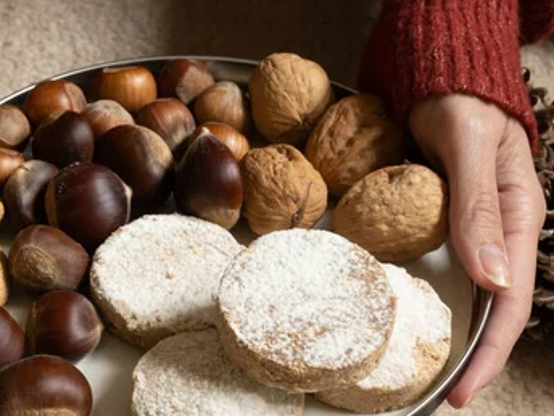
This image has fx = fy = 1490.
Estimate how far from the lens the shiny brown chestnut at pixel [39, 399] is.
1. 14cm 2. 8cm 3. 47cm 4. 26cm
3.
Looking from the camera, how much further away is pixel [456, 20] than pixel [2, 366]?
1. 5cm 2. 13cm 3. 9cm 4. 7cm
3.
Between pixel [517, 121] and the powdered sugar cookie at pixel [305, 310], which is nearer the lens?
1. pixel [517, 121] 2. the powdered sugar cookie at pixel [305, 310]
2.
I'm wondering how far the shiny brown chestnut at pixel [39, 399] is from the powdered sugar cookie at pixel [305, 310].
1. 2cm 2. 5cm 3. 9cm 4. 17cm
3.
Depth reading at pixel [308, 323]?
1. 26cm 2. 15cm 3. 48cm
3.
